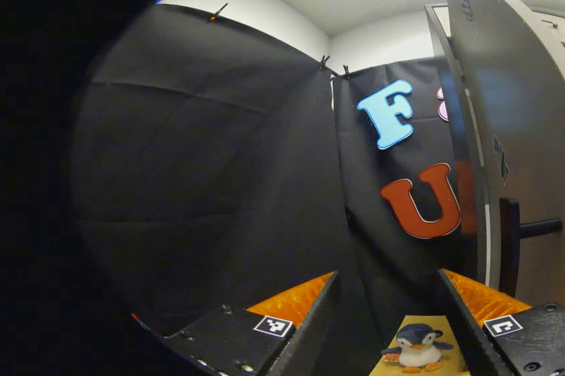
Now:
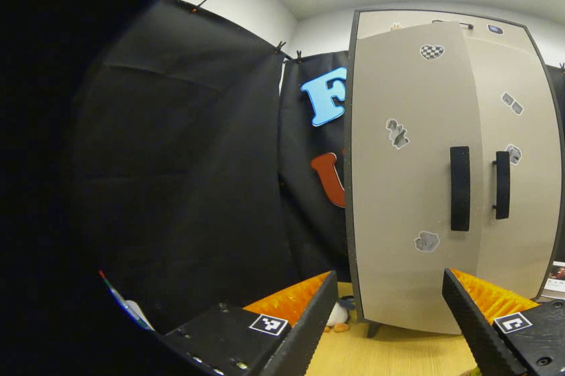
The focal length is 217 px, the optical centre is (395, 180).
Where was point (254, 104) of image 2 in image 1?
[308, 127]
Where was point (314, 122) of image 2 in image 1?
[380, 144]
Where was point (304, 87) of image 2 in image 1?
[360, 106]
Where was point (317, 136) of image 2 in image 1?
[385, 161]
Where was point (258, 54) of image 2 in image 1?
[301, 68]
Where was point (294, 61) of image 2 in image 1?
[343, 77]
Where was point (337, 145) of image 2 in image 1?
[412, 169]
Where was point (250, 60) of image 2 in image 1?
[293, 75]
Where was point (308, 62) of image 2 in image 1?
[359, 77]
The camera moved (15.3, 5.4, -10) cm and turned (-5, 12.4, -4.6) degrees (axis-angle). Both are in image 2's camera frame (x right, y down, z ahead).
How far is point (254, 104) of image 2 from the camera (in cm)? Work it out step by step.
Match in image 1: (308, 127)
Lens distortion: too large to triangulate
Depth by eye ≈ 72.7 cm
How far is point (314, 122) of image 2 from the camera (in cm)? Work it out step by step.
Match in image 1: (380, 144)
Lens distortion: too large to triangulate
Depth by eye ≈ 96.9 cm
